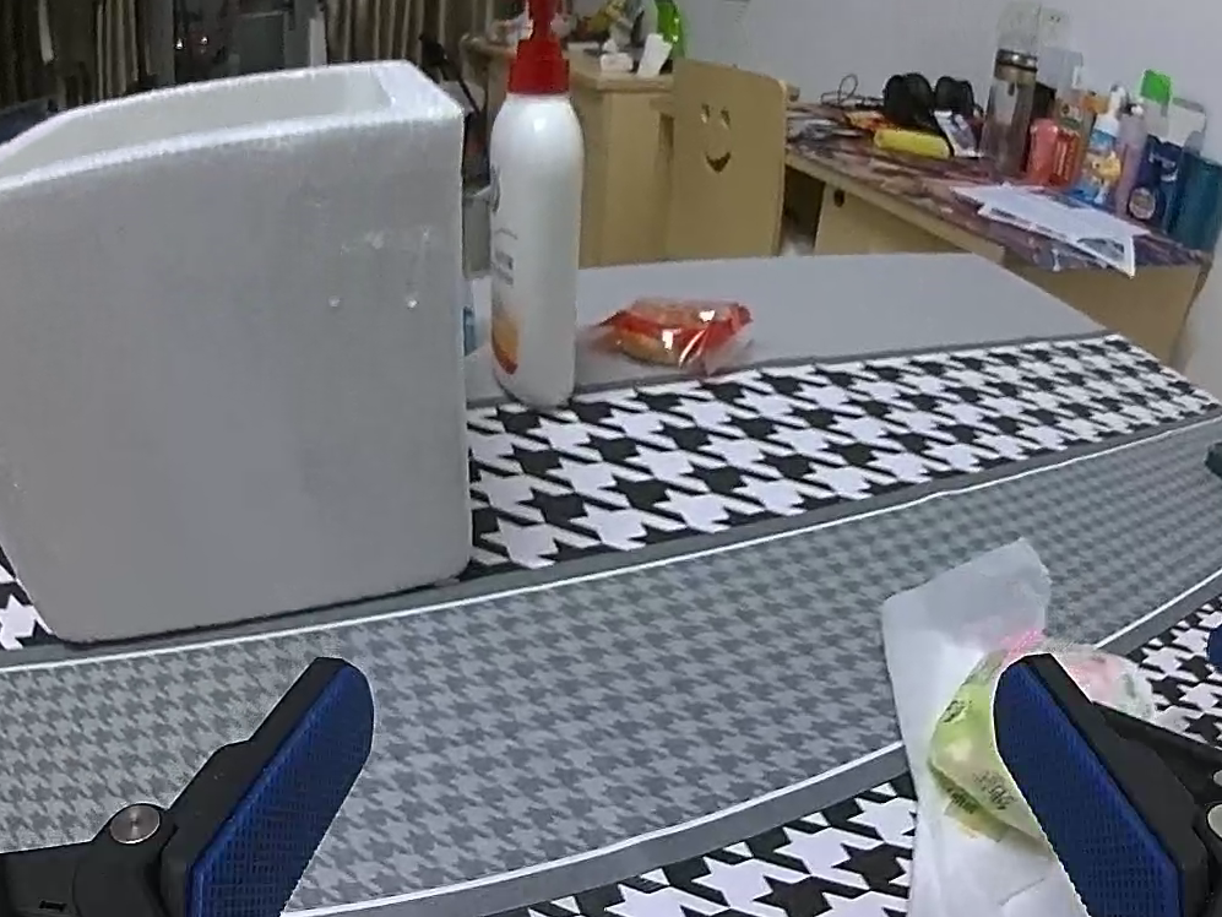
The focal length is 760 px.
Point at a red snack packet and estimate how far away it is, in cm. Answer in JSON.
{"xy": [658, 332], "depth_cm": 40.2}
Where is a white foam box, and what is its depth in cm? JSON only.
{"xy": [188, 304], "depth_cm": 16.5}
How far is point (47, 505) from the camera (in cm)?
16.9
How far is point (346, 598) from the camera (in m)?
0.241
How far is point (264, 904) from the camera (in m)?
0.067
